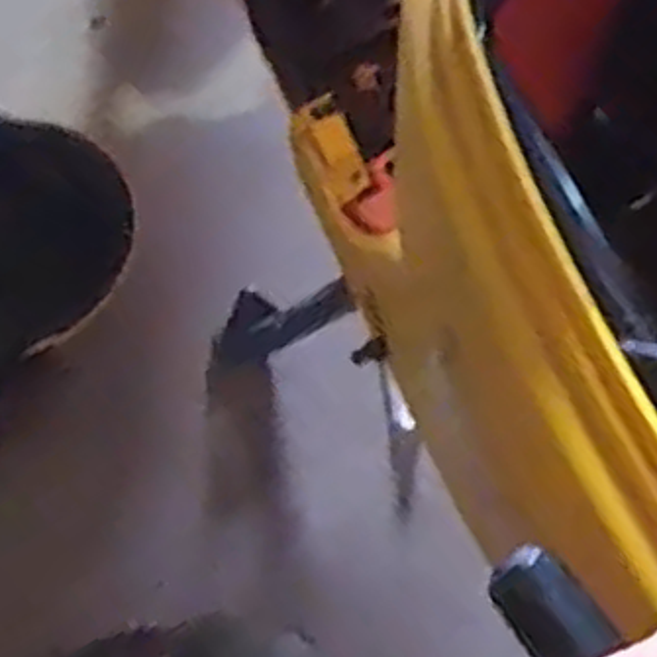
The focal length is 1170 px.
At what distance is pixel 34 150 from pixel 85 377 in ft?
0.60

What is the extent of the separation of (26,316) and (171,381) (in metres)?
0.14

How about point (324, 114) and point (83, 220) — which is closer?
point (324, 114)

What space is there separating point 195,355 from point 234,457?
0.08 meters

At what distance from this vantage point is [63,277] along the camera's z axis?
0.93 metres

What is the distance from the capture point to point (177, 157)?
96.8 centimetres

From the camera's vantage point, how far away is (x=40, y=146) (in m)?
0.89

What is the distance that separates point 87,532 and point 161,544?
0.06 m

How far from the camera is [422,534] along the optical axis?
89.7 centimetres

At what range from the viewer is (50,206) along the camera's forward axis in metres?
0.91

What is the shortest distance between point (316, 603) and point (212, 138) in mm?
385

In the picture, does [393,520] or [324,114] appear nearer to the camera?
[324,114]

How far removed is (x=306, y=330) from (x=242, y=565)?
0.19 meters

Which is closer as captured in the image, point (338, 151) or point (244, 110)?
point (338, 151)

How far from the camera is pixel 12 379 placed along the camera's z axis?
2.954 ft

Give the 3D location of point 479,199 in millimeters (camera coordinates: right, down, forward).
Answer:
(42, -36, 330)

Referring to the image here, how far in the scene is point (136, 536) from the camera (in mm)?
886

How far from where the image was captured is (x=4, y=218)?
35.29 inches

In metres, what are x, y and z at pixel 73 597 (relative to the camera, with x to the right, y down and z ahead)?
(-0.195, 0.205, 0.883)

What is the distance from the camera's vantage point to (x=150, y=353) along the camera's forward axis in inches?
35.55

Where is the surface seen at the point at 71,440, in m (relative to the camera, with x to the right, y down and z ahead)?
(-0.200, 0.087, 0.898)
